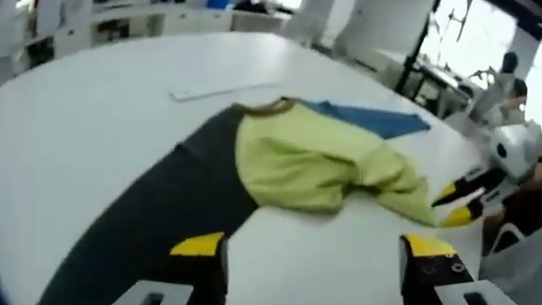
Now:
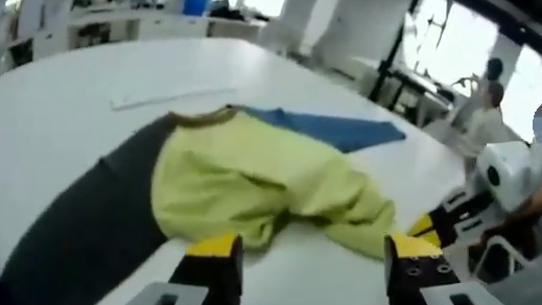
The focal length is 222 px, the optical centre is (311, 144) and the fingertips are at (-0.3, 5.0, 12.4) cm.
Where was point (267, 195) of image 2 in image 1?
[340, 169]
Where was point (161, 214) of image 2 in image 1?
[251, 187]
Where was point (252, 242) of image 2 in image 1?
[330, 204]
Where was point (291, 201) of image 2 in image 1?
[356, 174]
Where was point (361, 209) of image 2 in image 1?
[403, 182]
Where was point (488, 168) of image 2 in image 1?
[497, 145]
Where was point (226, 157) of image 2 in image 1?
[300, 140]
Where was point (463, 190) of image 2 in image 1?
[479, 166]
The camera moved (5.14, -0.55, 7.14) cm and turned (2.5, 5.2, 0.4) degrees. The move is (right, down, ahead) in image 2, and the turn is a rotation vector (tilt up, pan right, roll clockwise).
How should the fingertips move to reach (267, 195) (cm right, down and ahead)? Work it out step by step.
In image 1: (340, 169)
Lens distortion: small
With the camera's turn undone = (340, 169) rotated by (-2.5, -5.2, -0.4) degrees = (320, 179)
Shift in x = 320 - 267 = 53 px
Pixels from centre = 320 - 311 = 9 px
Depth = (focal length * move right - pixels from centre * move ahead) / shift = (222 * 5.14 - 9 * 7.14) / 53 = (1141.08 - 64.26) / 53 = 1076.82 / 53 = 20.3 cm
Right of the camera: about -4.2 cm
Down from the camera: about 4.8 cm
Offset = (right, down, depth) - fingertips = (-4.2, 4.8, 20.3) - (-0.3, 5.0, 12.4) = (-3.9, -0.2, 7.9) cm
Would closing now pinch that exact spot? no
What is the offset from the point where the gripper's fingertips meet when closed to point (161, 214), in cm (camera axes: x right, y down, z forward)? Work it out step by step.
In image 1: (251, 187)
Lens distortion: too large to triangulate
Depth: about 16.6 cm
Right of the camera: about -14.1 cm
Down from the camera: about 6.6 cm
Offset = (right, down, depth) - fingertips = (-14.1, 6.6, 16.6) - (-0.3, 5.0, 12.4) = (-13.8, 1.6, 4.2) cm
Would closing now pinch that exact spot? no
